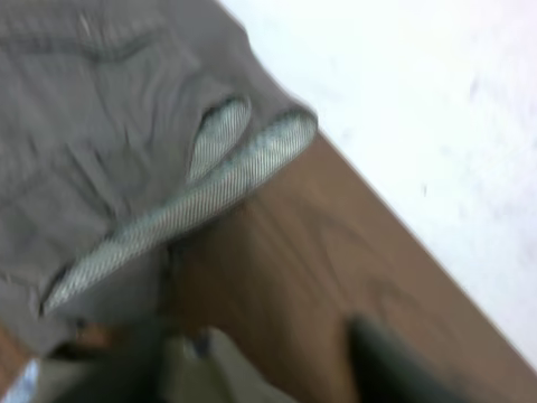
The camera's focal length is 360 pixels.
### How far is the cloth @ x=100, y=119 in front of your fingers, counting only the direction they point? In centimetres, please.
The cloth @ x=100, y=119 is 13.4 centimetres ahead.

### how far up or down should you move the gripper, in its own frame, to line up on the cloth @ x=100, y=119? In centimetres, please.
The gripper should go 2.4 centimetres up.

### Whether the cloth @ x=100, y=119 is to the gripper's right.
Nope

